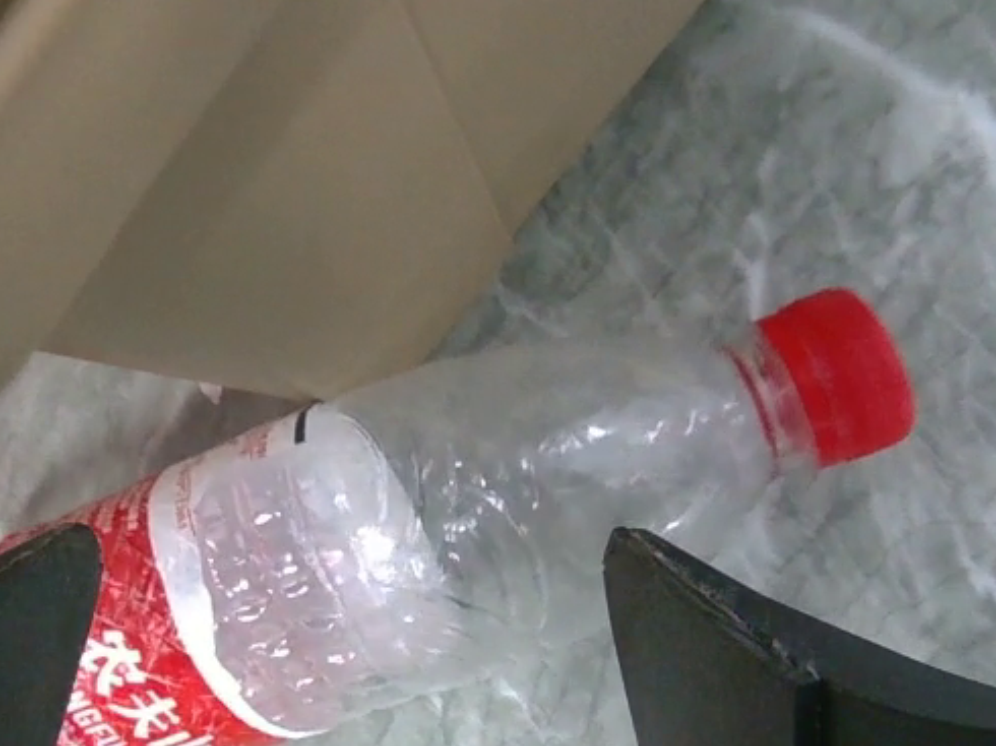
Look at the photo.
Along the image's vertical axis, the bottle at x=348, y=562 is displaced from the red cap at x=828, y=338 in this direction: down.
If the robot picked up the red cap at x=828, y=338, it would carry it to the bottle by moving it to the left in the frame.
